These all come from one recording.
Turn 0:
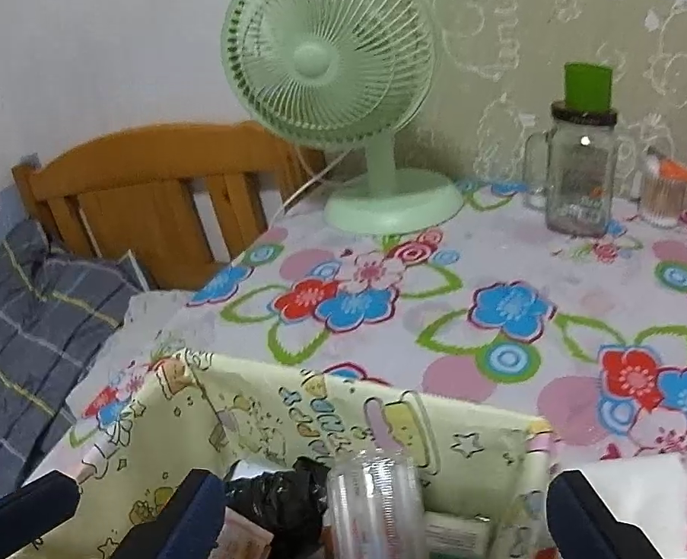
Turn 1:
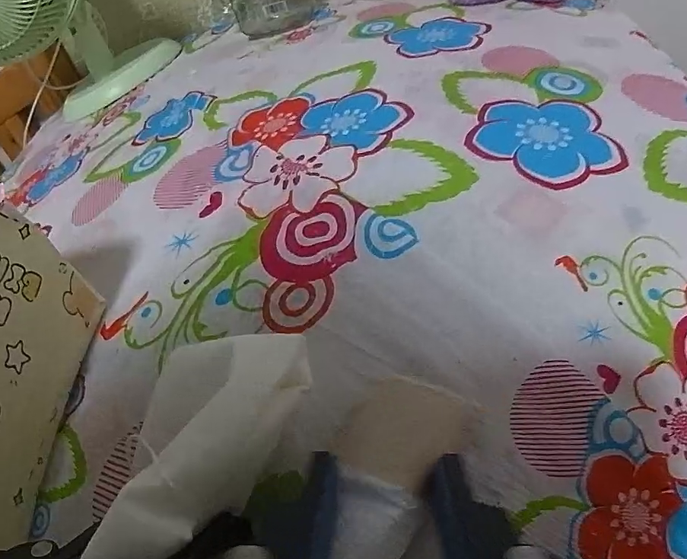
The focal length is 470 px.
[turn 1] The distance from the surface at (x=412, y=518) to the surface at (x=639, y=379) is 8.4 cm.
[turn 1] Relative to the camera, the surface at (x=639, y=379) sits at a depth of 12.4 cm.
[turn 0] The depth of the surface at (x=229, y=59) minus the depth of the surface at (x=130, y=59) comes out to -31.3 cm.
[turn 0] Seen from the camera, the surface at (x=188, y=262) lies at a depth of 95.9 cm.
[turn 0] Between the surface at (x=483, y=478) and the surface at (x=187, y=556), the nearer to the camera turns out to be the surface at (x=187, y=556).
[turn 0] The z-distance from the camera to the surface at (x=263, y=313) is 43.9 cm.
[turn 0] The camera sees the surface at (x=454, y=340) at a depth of 36.0 cm.
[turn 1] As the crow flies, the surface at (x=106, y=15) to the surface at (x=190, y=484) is 71.0 cm.
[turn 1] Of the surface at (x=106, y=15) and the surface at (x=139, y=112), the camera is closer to the surface at (x=139, y=112).
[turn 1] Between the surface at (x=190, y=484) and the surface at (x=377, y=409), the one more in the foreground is the surface at (x=190, y=484).
